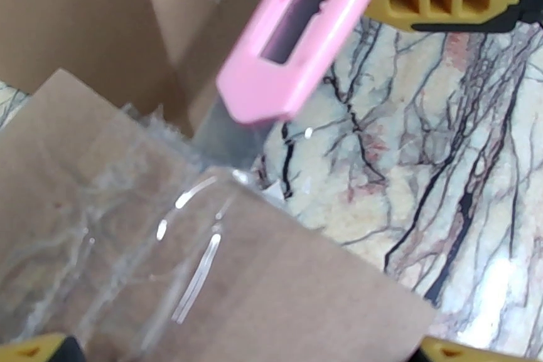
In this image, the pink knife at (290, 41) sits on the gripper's right.
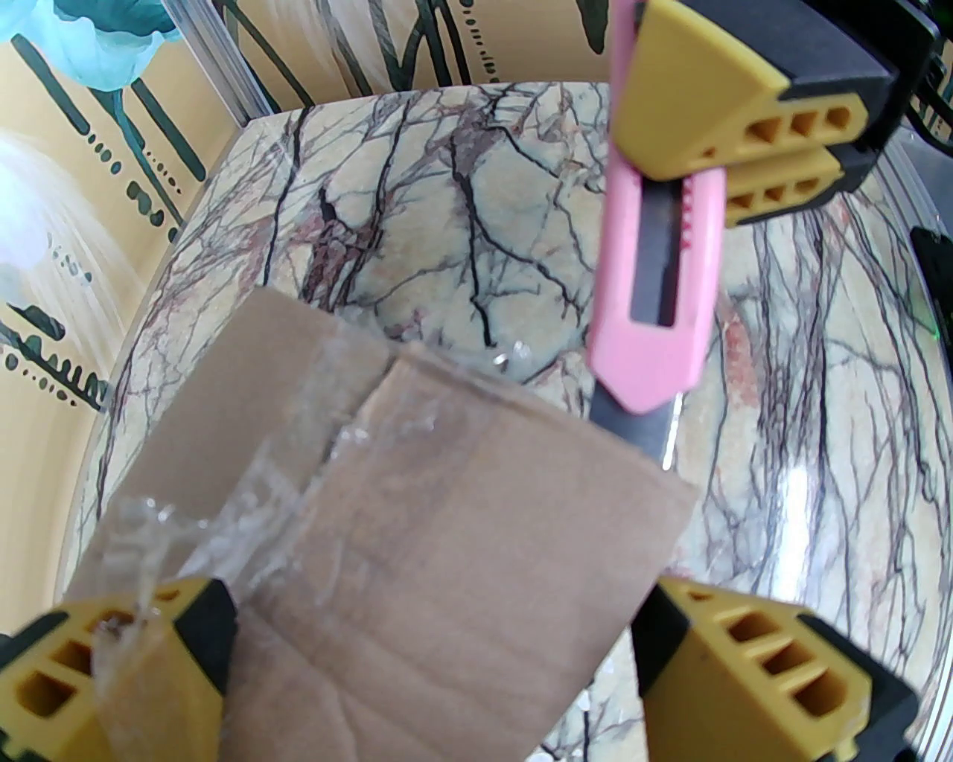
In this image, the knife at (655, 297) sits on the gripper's right.
